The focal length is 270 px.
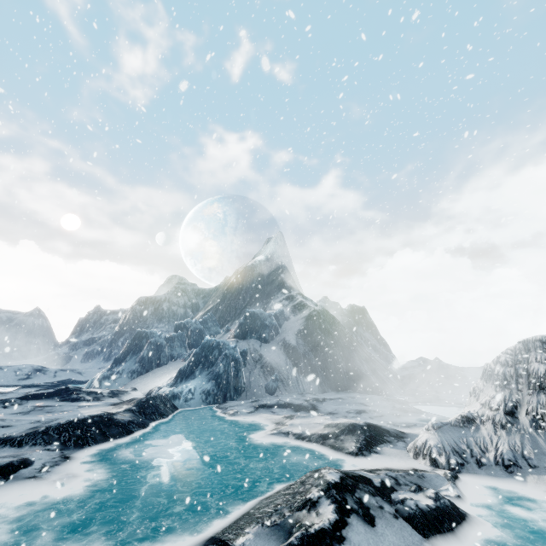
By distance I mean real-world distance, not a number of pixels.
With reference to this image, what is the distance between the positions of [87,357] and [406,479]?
3381 inches

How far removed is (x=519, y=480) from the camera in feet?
28.5

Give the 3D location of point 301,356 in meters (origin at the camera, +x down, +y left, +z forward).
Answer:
(9.68, -3.33, 31.77)

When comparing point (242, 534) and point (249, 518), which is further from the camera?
point (249, 518)

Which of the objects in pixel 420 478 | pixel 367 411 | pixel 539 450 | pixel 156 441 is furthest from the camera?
pixel 367 411

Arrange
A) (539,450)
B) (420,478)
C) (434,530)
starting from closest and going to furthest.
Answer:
(434,530)
(420,478)
(539,450)

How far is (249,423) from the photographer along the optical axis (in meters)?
16.9

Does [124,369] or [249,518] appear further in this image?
[124,369]

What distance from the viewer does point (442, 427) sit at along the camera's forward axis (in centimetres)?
1129

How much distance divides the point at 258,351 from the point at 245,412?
1280cm

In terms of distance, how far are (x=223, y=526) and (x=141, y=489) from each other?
13.3ft

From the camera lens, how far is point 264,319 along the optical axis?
121ft

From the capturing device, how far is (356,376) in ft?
101

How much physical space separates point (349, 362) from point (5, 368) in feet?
179

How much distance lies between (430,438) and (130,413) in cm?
1614

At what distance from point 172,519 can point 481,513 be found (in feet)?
26.4

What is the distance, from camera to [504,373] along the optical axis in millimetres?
12078

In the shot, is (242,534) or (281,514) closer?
(242,534)

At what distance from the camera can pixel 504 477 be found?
29.1ft

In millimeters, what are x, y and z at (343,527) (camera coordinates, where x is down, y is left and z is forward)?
(5145, -1422, 5516)

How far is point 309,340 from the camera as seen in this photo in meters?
34.0

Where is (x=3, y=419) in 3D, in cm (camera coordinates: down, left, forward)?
(864, 1590, 1612)

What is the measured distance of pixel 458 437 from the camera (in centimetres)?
1073
